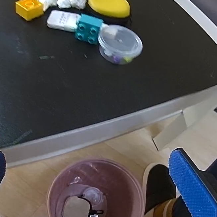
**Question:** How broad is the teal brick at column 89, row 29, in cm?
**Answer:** 3.0 cm wide.

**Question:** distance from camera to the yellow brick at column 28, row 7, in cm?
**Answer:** Maybe 27.4 cm.

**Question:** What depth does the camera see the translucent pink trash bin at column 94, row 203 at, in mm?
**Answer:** I'd estimate 548 mm.

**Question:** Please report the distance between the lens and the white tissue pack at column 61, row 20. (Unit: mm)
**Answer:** Somewhere near 286 mm.

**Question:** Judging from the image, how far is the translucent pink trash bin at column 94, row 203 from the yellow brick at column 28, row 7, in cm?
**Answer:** Approximately 53.6 cm.

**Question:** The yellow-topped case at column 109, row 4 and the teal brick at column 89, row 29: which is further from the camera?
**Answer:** The farther one is the yellow-topped case.

